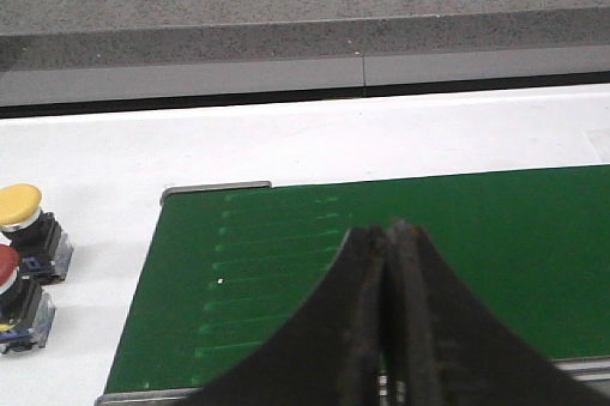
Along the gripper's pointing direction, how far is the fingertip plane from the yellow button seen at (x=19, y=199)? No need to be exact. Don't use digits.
twenty-eight centimetres
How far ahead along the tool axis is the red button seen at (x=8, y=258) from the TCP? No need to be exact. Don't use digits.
twenty-three centimetres
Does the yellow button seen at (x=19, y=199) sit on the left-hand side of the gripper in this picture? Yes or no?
yes
